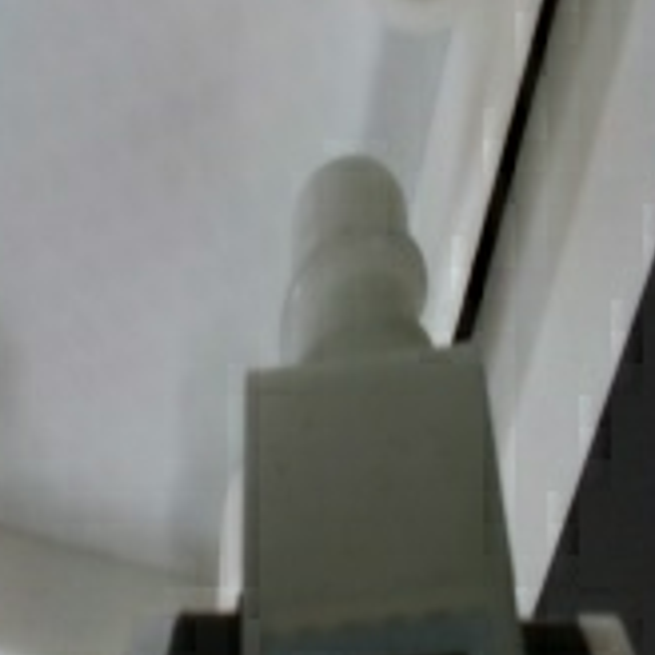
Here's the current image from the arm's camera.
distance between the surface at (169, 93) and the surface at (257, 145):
2.1 centimetres
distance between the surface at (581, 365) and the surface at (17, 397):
14.3 centimetres
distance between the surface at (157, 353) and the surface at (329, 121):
5.8 centimetres
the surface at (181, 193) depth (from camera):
15.5 centimetres
